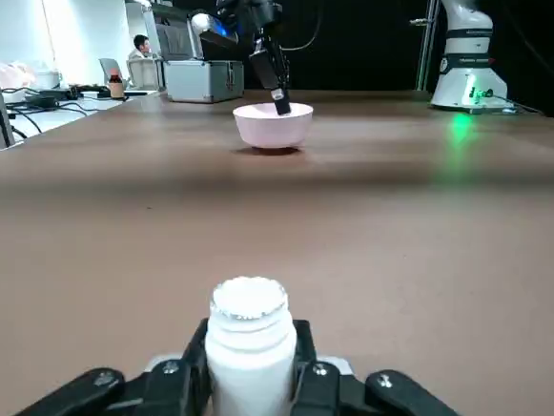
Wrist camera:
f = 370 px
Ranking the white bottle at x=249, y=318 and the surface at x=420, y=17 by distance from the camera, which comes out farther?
The surface at x=420, y=17
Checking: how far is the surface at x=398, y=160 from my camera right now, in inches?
20.3 in
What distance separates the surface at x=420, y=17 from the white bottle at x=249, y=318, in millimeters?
1814 mm
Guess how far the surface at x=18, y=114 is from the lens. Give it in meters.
0.908 m
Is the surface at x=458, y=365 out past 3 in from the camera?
Yes
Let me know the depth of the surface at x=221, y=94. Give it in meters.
1.179 m
